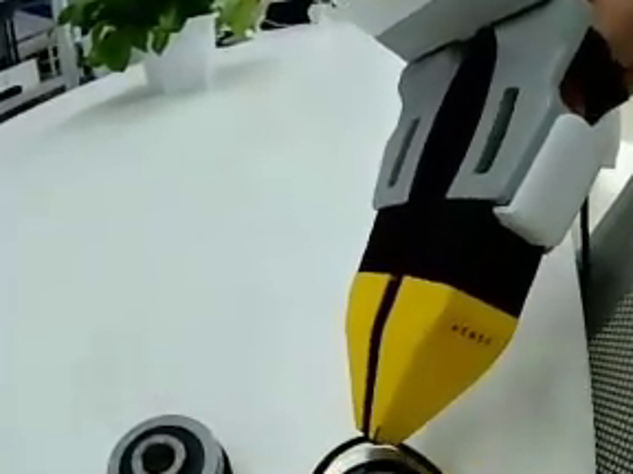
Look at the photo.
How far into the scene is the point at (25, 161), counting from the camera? 22.4 inches
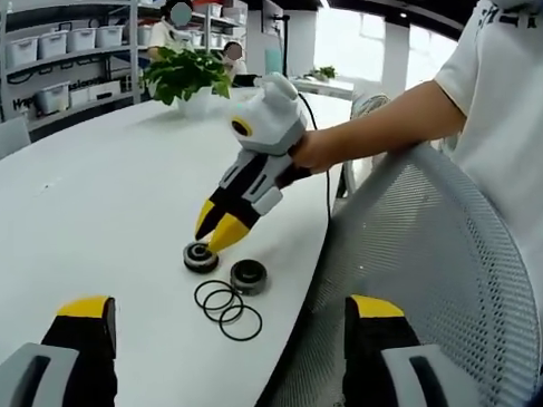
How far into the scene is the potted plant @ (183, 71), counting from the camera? 29.1 inches
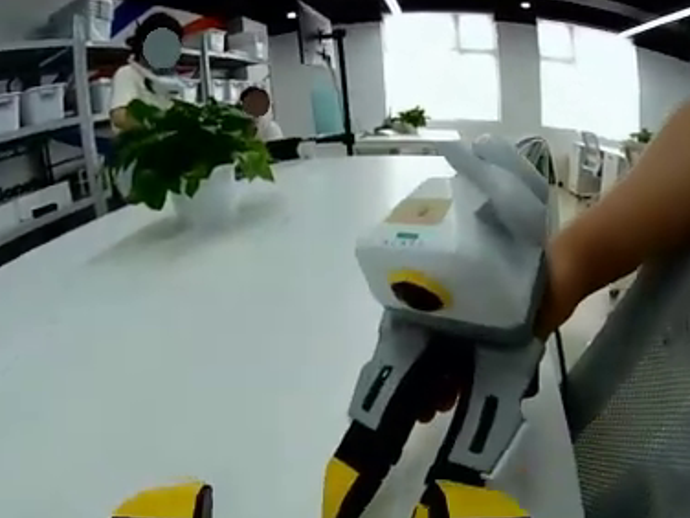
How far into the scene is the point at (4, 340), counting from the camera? 14.9 inches
